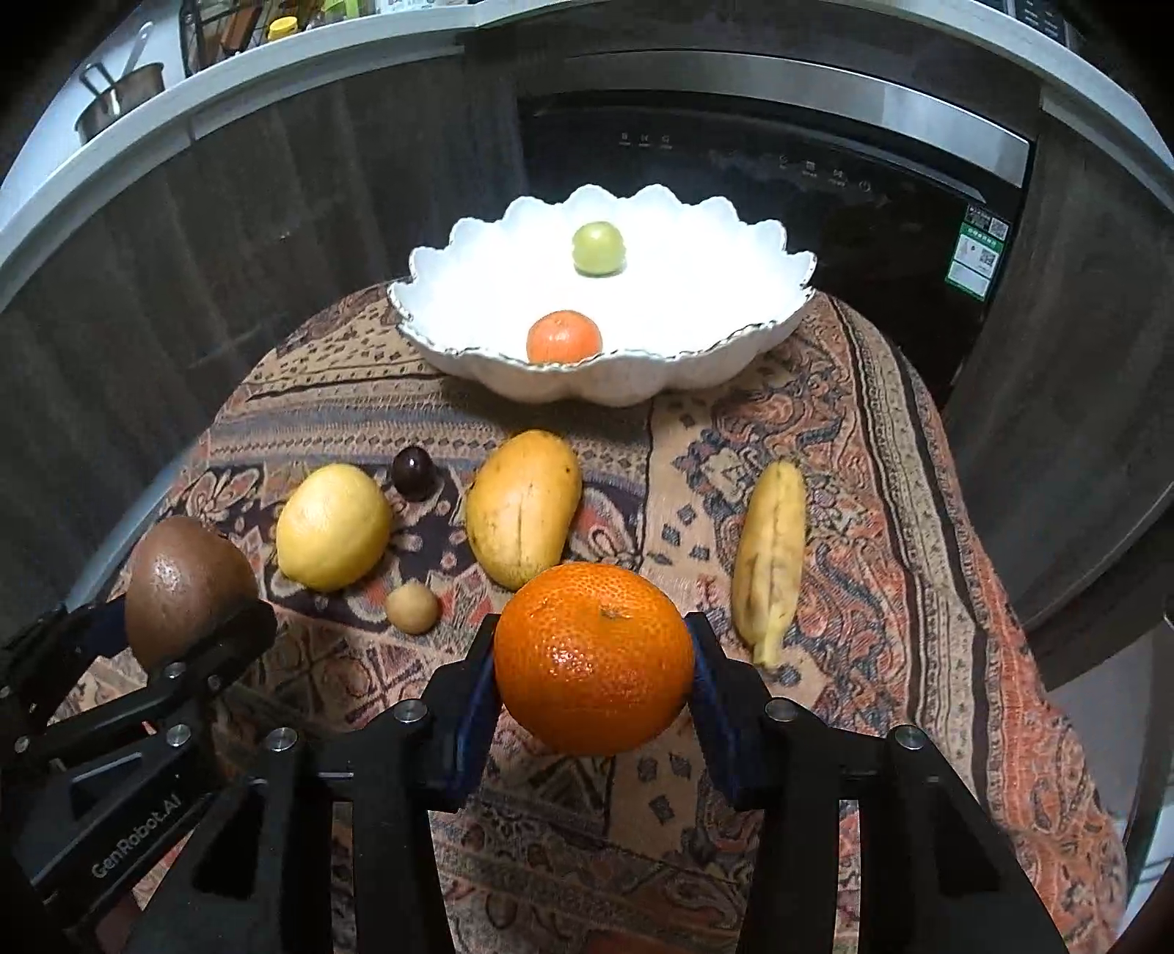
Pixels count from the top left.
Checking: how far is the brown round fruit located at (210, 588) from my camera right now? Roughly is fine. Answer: 4 in
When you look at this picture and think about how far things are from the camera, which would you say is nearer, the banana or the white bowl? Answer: the banana
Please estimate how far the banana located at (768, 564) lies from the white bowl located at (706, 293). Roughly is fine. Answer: 10 in
